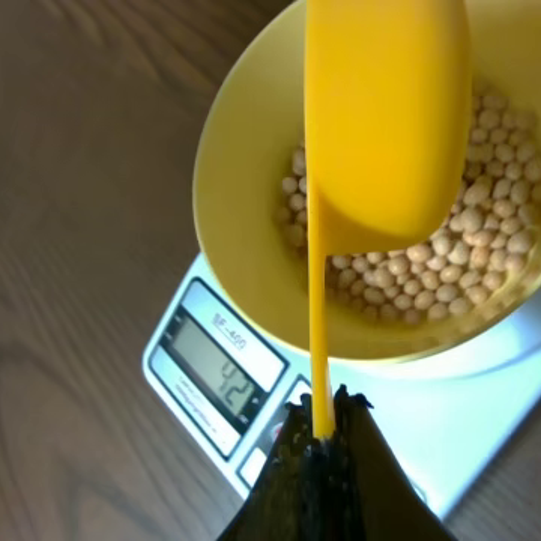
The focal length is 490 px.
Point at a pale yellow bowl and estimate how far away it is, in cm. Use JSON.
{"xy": [534, 53], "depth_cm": 13.5}
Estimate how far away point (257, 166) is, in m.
0.178
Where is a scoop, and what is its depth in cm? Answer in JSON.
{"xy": [386, 45], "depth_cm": 9.1}
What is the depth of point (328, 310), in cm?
16.7
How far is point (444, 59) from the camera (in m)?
0.092
